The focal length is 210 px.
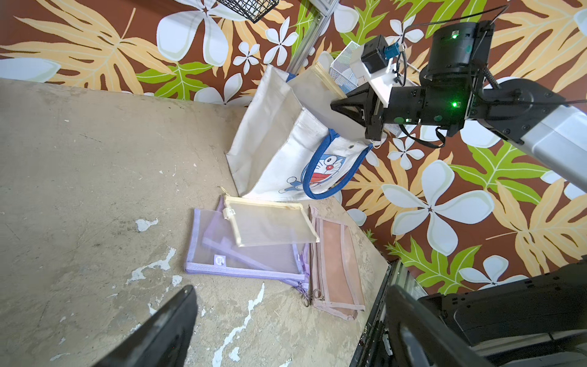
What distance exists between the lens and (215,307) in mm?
307

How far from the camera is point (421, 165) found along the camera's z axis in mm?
610

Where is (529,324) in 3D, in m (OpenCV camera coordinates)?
(0.349, 0.197, 0.302)

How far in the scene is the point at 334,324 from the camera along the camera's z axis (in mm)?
402

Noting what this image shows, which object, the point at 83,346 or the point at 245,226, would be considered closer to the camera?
the point at 83,346

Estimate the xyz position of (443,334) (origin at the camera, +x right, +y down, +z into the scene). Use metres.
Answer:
(0.048, 0.046, 0.066)

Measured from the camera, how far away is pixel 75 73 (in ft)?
1.34

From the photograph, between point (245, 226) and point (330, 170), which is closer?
point (245, 226)

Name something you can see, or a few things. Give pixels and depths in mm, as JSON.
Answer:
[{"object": "canvas bag", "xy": [276, 127], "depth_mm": 414}]

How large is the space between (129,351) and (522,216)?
2.471 ft

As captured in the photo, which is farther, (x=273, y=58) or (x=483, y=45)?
(x=273, y=58)

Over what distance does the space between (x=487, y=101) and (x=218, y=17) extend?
568 millimetres

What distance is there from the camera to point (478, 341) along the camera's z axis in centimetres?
33.9

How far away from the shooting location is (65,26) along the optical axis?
1.169 feet

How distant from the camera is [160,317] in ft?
0.24

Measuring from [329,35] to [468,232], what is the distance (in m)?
0.72

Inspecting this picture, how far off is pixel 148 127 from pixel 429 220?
780 millimetres

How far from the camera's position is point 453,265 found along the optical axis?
0.60 meters
